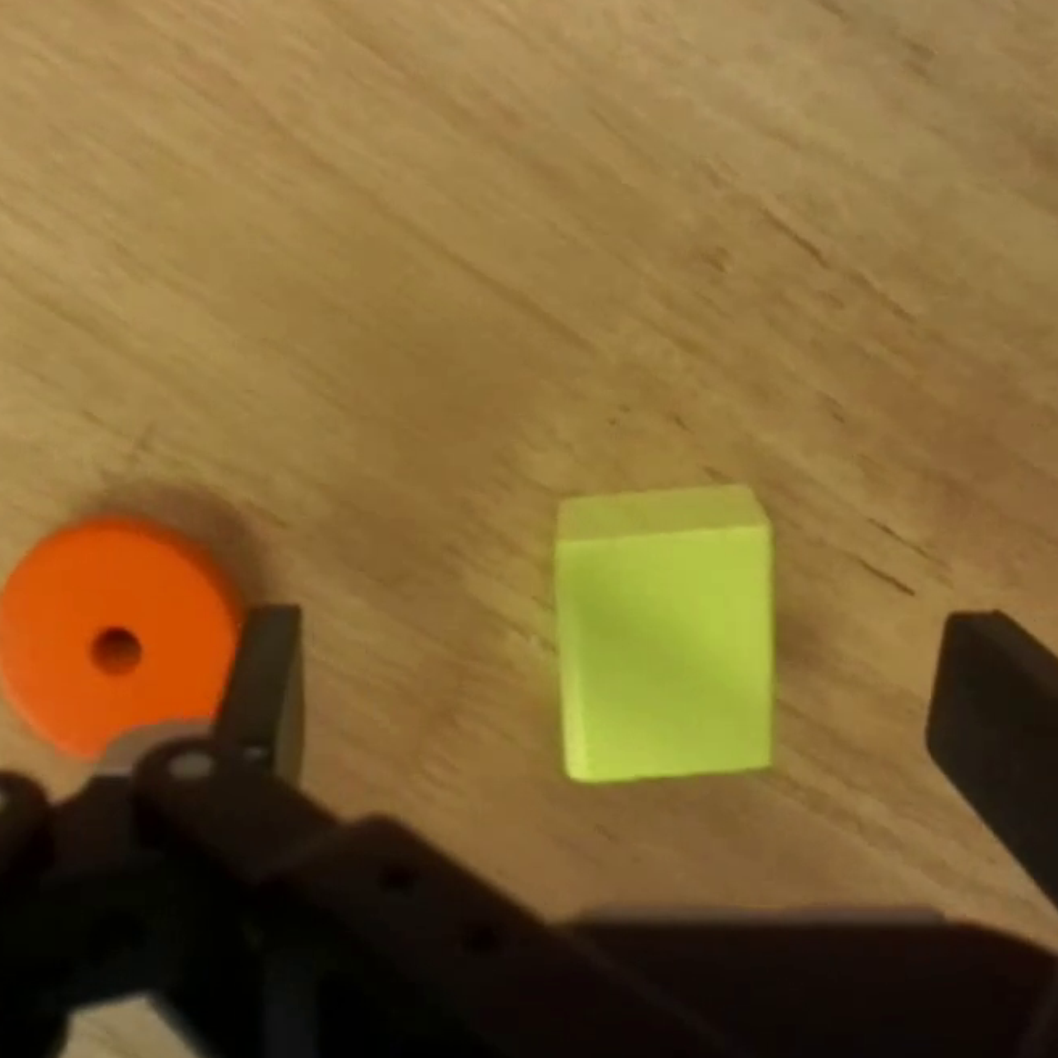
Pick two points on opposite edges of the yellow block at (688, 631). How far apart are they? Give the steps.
Real span ≈ 2.8 cm
Edges: (556, 640), (771, 627)
Span in the image = √((771 - 556)² + (640 - 627)²) = 215 px
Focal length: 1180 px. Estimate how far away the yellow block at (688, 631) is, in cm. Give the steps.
Distance from the camera = focal length × real span / span in the image = 1180 × 2.8 / 215 = 15.4 cm
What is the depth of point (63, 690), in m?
0.174
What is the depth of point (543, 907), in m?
0.194
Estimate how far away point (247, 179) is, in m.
0.170
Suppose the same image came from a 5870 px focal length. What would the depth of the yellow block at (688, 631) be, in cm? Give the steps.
Distance from the camera = focal length × real span / span in the image = 5870 × 2.8 / 215 = 76.4 cm
